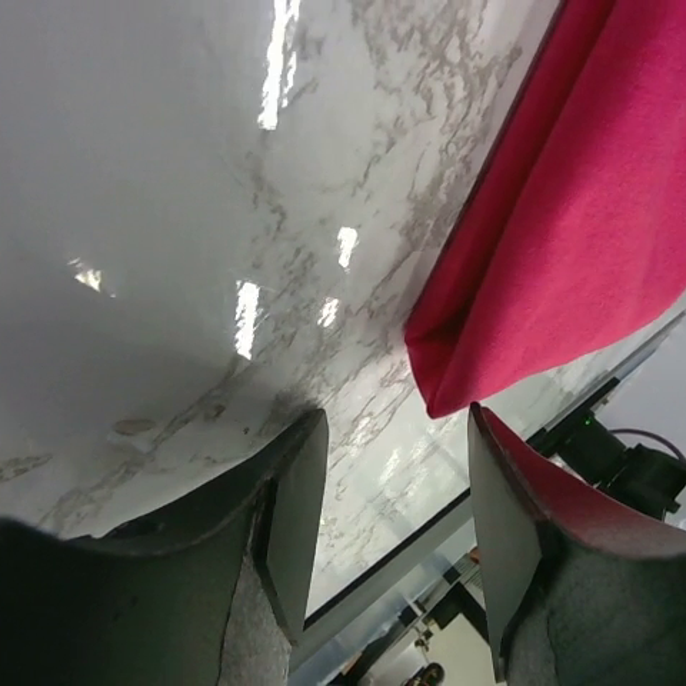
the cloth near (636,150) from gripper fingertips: 8.5 centimetres
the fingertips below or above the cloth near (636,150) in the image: below
